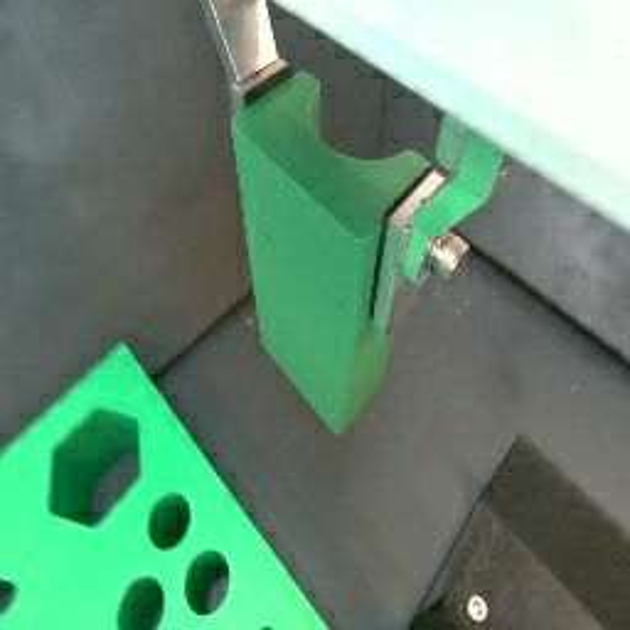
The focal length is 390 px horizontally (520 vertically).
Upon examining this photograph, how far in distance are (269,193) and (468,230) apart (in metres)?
0.276

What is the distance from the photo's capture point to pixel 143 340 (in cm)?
28.3

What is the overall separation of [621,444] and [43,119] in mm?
427

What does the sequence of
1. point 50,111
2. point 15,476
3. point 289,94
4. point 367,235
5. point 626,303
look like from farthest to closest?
point 626,303 > point 50,111 > point 15,476 > point 289,94 > point 367,235

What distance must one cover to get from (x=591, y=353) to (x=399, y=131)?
0.736ft

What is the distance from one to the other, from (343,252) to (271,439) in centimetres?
18.5

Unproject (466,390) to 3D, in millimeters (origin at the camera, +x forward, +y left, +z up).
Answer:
(290, -120, -43)

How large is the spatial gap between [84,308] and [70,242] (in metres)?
0.035

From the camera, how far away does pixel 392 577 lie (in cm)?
23.2

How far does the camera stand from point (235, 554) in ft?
0.628

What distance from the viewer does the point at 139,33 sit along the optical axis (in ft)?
0.898

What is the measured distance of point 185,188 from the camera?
0.294 meters

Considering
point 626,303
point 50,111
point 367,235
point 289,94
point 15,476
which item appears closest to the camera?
point 367,235

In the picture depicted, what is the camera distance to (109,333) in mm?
270

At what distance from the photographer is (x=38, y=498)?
0.204 m

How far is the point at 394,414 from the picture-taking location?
0.923 ft

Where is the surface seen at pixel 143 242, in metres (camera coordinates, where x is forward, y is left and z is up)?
(0.280, 0.120, 0.040)

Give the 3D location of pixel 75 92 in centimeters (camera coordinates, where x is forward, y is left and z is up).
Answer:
(25.5, 15.6, 11.2)

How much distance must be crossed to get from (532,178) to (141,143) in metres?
0.316

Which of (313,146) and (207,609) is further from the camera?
(207,609)

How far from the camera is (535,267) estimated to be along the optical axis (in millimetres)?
321

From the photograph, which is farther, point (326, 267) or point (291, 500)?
point (291, 500)
